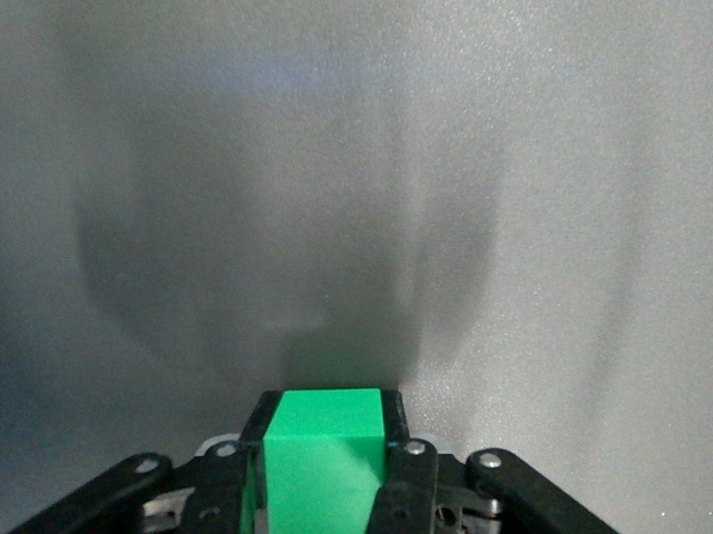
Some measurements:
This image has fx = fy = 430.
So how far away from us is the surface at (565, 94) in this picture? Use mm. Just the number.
129

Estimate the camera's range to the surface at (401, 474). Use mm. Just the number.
101

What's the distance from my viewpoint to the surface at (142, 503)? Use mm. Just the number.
102

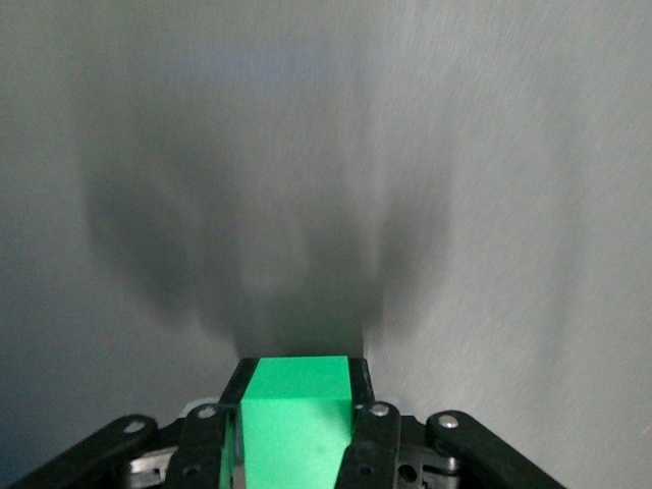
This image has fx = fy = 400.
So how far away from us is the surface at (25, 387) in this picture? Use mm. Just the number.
174

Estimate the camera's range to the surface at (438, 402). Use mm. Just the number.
160

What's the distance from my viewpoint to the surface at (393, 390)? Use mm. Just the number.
160

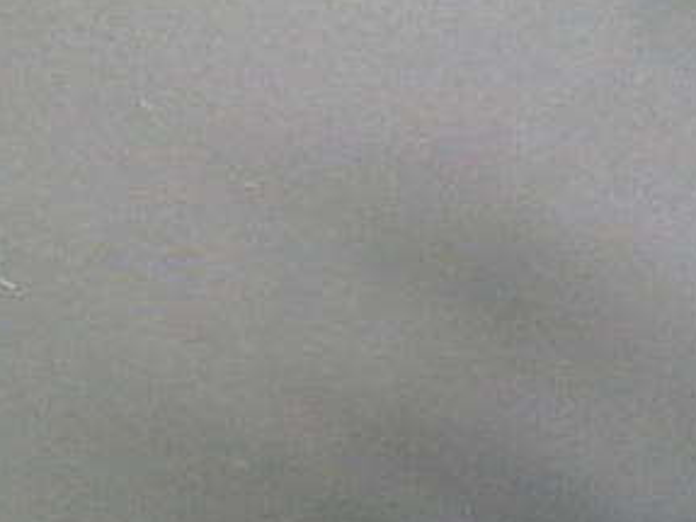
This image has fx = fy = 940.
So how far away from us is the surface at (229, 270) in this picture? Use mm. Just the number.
484

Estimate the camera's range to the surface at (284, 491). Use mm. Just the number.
518

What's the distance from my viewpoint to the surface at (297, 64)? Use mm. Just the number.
451

